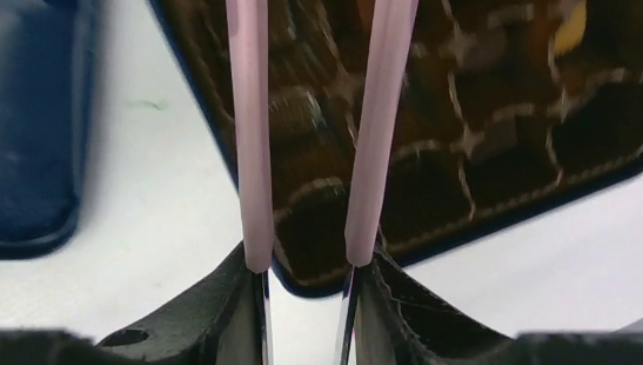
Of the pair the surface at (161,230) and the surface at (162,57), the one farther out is the surface at (161,230).
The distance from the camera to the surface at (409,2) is nine centimetres.
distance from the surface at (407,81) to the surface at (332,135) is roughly four centimetres
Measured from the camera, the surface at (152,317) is nine centimetres away.
